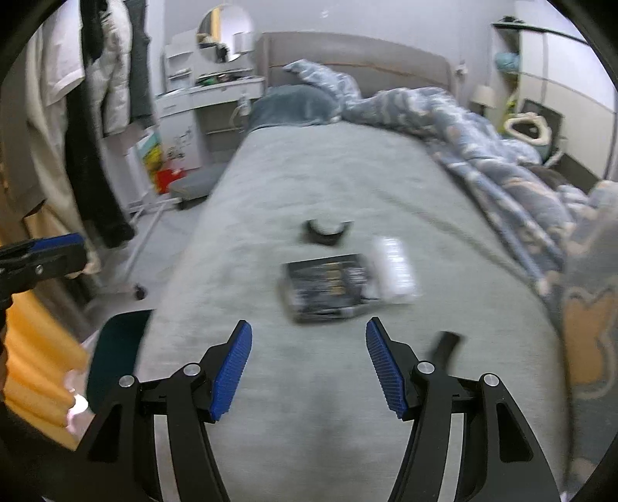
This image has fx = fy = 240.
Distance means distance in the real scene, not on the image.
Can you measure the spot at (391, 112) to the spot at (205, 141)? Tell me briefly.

Just about 1.392 metres.

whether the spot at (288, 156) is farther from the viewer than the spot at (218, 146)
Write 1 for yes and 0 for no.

0

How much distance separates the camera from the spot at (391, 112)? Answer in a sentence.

It's roughly 0.761 metres from the lens.

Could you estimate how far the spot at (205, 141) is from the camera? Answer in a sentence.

The camera is 1.532 metres from the spot at (205, 141).

